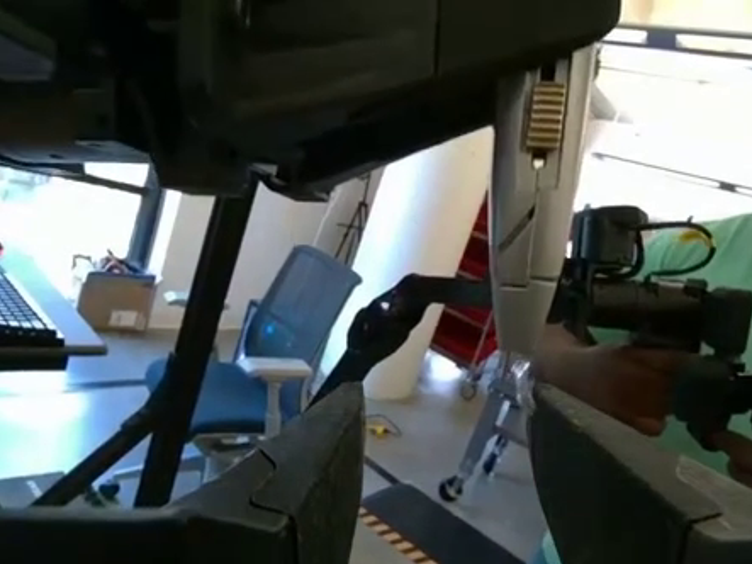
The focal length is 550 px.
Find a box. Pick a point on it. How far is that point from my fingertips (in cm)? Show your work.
Where the fingertips would meet: pixel (433, 407), depth ~ 11.0 cm
Box: pixel (114, 304), depth ~ 324.6 cm
Forward = object depth - fingertip depth = 324.6 - 11.0 = 313.6 cm
Right of the fingertips ~ -159.7 cm
Down from the fingertips ~ -5.4 cm
Total distance = sqrt(forward**2 + right**2 + down**2) = sqrt(313.6**2 + (-159.7)**2 + (-5.4)**2) = 352.0 cm
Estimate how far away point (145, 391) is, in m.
2.71
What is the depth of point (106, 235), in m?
3.30
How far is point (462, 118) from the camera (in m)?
0.13
